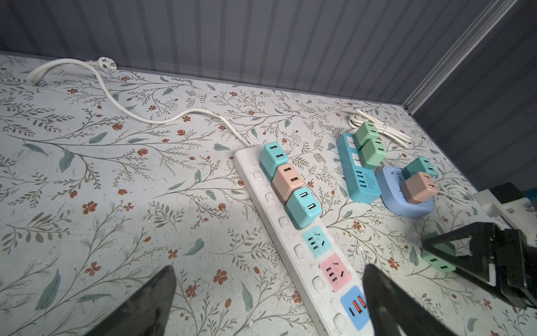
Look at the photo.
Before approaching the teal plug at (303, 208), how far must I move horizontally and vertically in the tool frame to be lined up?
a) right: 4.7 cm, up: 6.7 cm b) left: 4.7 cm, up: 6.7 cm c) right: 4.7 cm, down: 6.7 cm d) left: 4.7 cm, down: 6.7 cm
c)
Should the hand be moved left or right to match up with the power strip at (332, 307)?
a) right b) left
a)
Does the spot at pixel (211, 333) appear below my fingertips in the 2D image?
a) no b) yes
b)
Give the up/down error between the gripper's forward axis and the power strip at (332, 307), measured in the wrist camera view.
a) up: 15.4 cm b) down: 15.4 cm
b)
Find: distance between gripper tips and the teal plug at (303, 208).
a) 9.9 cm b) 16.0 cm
b)
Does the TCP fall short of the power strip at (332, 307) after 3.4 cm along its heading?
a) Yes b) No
a)
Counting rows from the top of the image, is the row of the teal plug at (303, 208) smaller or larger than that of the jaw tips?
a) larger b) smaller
b)
